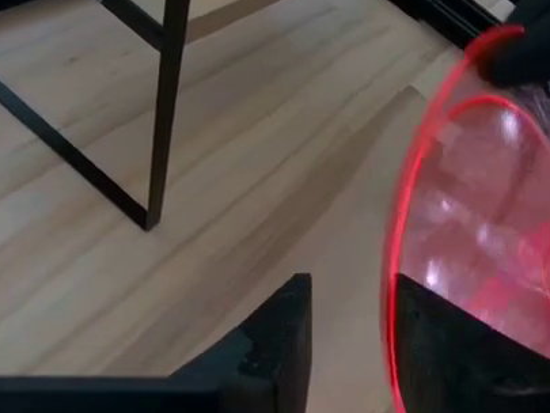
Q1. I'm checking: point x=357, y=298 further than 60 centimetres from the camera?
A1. Nope

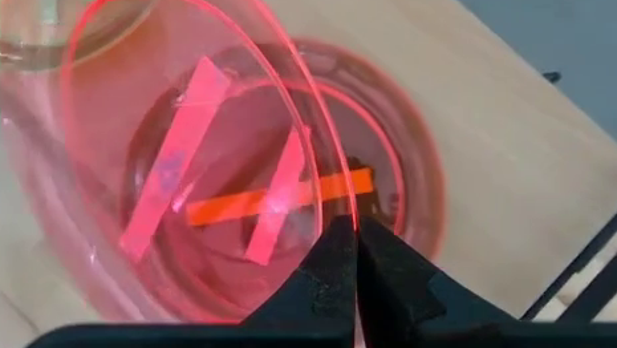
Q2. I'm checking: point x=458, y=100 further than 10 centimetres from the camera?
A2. Yep

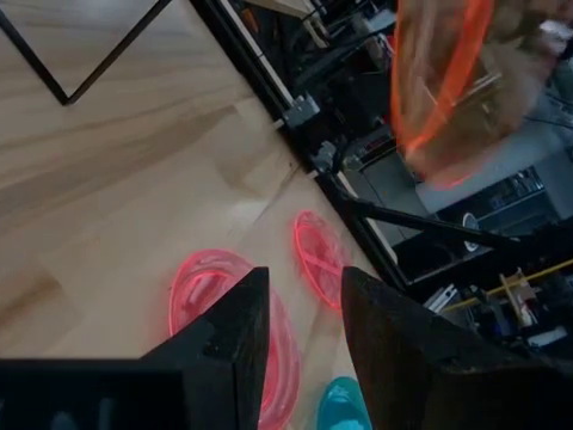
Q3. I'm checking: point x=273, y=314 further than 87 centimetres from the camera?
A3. Nope

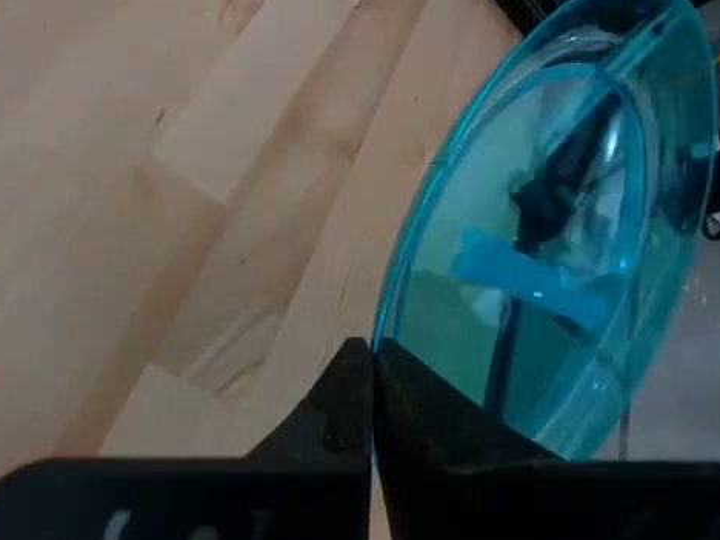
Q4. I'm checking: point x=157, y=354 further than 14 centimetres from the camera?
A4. Yep

